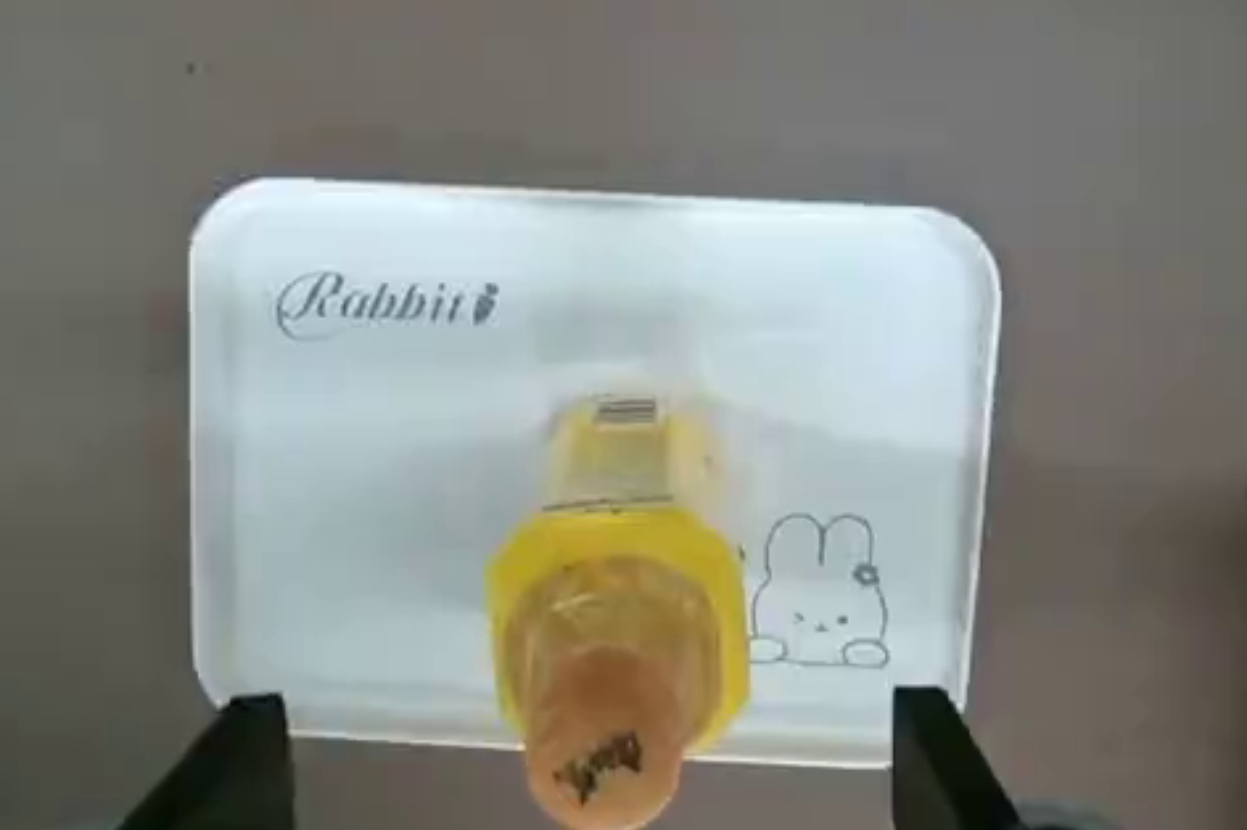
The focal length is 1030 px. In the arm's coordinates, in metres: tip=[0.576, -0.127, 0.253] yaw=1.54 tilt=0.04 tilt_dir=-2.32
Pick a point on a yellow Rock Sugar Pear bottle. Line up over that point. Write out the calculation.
Yellow Rock Sugar Pear bottle: at (606, 611)
Going straight down, the gripper lands at: (625, 562)
Offset right in the image: about -0.004 m
Offset up in the image: about -0.008 m
Image right, in the arm's axes = (cos(yaw), sin(yaw)) = (cos(1.54), sin(1.54)) = (0.031, 1.000)
Image up, in the arm's axes = (-sin(yaw), cos(yaw)) = (-1.000, 0.031)
Move = offset right * image right + offset up * image up = -0.004 * (0.031, 1.000) + (-0.008) * (-1.000, 0.031) = (0.008, -0.004) m
New position = tip + move = (0.576, -0.127) + (0.008, -0.004) = (0.584, -0.131) m
Distance to move = sqrt(0.008^2 + (-0.004)^2) = 0.009 m
Lined up before moving (within 0.02 m)? 0.009 < 0.02, so yes
